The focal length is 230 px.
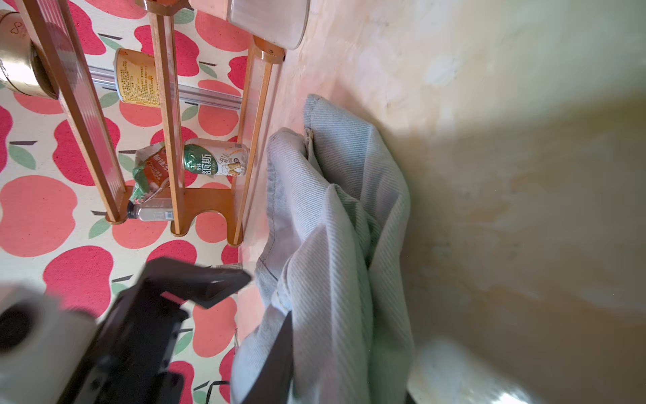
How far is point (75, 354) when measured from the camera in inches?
4.90

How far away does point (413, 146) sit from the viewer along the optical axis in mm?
116

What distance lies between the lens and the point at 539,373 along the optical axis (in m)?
0.071

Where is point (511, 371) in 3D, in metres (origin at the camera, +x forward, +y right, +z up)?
(0.078, 0.064, -0.056)

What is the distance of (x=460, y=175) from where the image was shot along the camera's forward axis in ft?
0.309

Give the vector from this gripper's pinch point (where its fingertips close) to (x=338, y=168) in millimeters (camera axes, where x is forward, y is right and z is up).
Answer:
(44, 9, 67)

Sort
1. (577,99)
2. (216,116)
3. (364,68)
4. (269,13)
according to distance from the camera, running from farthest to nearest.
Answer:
(216,116)
(269,13)
(364,68)
(577,99)

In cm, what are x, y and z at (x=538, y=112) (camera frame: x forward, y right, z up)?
(7.2, 6.9, 2.5)

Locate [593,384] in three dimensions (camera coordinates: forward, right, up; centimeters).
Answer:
(6.1, 7.3, -4.8)

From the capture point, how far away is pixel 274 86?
0.362 m

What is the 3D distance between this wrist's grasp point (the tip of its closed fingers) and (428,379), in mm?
57

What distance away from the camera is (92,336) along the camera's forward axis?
13.2 centimetres

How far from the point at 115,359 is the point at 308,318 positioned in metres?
0.148

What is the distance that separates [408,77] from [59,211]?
0.882 metres

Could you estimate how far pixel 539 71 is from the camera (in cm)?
7.2

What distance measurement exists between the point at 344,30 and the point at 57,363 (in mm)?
262

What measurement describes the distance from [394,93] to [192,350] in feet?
2.955

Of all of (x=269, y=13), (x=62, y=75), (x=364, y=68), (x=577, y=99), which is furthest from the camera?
(x=62, y=75)

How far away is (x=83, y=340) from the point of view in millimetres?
129

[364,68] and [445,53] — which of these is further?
[364,68]

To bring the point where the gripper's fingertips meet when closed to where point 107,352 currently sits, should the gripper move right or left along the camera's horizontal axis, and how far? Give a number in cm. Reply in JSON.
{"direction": "left", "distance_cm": 12.8}

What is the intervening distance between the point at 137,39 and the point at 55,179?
0.408 m

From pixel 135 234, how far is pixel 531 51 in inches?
34.21

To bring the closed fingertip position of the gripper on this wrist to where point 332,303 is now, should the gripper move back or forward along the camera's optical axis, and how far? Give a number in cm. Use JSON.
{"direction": "back", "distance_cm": 2.3}

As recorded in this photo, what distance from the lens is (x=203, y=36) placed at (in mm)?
541

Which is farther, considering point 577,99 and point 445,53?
point 445,53

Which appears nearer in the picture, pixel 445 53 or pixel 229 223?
pixel 445 53
